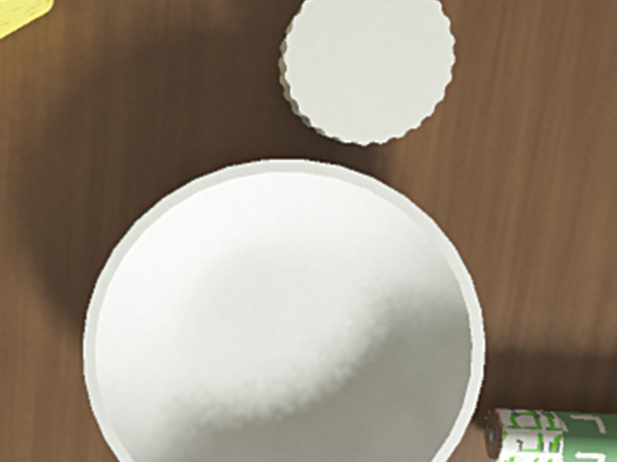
> between the battery at (x=588, y=440) and the cap at (x=367, y=58) which is further from camera
Tell me briefly.
The battery is farther.
> What's the straight distance from the battery at (x=588, y=440) over to the cap at (x=367, y=58)? No need to be exact. Tell me briefly.
Close to 5 inches.
> Find the distance between the bowl at (x=284, y=349) and the camera. No need to be exact. Tell me briefly.
Roughly 8 inches.
> The spot at pixel (x=30, y=160) is how far from the camera? No need to be exact. Tell me briefly.
Roughly 8 inches.
> How far is it from the bowl at (x=284, y=349) over to the spot at pixel (x=30, y=160)? No need to be exact. Tell me briefly.
Straight line: 3 inches.
> Is distance camera to the spot at pixel (x=393, y=362) smaller than 20 inches? Write 1 for yes and 0 for no.
1
> Estimate the camera's range to the spot at pixel (x=58, y=332). No need to be exact. Tell me briefly.
Close to 8 inches.
> If I'm looking through this camera, how far away is the spot at pixel (x=360, y=372)? No need to be exact. Tell me briefly.
That's 8 inches.
